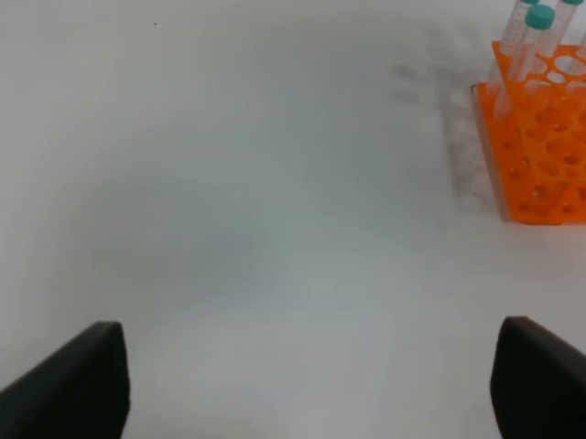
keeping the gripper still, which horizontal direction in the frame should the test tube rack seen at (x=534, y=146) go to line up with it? left
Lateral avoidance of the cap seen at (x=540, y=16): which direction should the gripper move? left
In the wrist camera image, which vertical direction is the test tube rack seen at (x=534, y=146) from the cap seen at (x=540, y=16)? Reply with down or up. down
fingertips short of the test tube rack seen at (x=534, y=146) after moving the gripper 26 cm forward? yes
